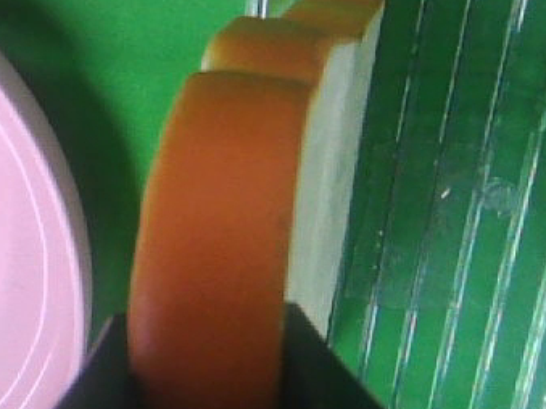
I need the actual distance from pixel column 458, row 116 to pixel column 427, row 234, not the on-screen one.
3.6 centimetres
quick q: pixel column 137, row 361 under 20 centimetres from the cam? Write 1 for yes and 0 for no.
1
In this picture, how far from the camera is pixel column 78, row 192?
25.6 centimetres
Along the viewing direction, how far away is pixel column 269, row 282?
9.1 centimetres
For this image, determine the depth of pixel column 458, row 116.
23.6 centimetres
Estimate how far pixel column 137, row 361 lies from pixel column 118, row 271 in the physical scene.
17.1 centimetres
If I'm looking through this camera, how far away is pixel column 118, row 271?
26.4 centimetres
